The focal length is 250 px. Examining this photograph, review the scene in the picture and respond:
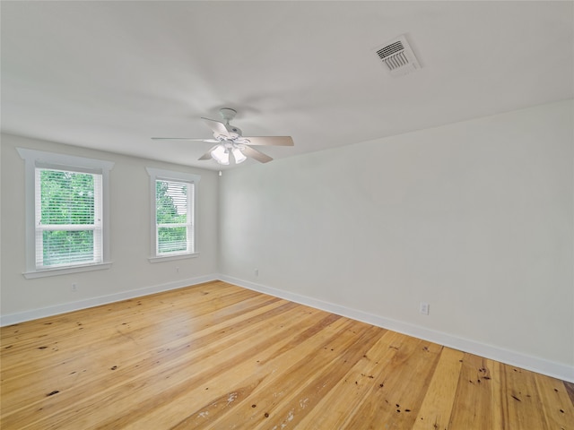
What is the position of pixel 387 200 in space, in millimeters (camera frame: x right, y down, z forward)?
(1288, -189, 3160)

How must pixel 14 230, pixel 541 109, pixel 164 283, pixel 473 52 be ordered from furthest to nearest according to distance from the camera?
pixel 164 283, pixel 14 230, pixel 541 109, pixel 473 52

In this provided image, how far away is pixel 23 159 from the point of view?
3.22 meters

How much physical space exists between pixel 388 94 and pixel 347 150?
144 cm

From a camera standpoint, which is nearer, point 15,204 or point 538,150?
point 538,150

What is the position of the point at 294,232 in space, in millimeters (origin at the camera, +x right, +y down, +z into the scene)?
(128, 294, 4168)

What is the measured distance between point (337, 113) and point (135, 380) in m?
3.03

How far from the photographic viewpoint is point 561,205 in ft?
7.20

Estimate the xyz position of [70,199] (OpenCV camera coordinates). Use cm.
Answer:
(-315, -23, 360)

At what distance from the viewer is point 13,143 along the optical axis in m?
3.17

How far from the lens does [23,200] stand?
3215 millimetres

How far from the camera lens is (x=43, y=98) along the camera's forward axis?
2178mm

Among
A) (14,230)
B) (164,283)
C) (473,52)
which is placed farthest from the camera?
(164,283)

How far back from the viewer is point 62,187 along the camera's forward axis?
354cm

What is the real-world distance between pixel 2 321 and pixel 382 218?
4.93 meters

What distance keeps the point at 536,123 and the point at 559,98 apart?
0.23 metres

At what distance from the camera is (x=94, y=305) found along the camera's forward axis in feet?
12.4

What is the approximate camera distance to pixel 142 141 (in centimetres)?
341

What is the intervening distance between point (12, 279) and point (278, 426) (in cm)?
380

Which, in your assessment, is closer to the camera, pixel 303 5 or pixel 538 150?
pixel 303 5

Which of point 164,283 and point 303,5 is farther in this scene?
point 164,283

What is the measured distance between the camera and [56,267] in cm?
346

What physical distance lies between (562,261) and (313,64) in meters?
2.73
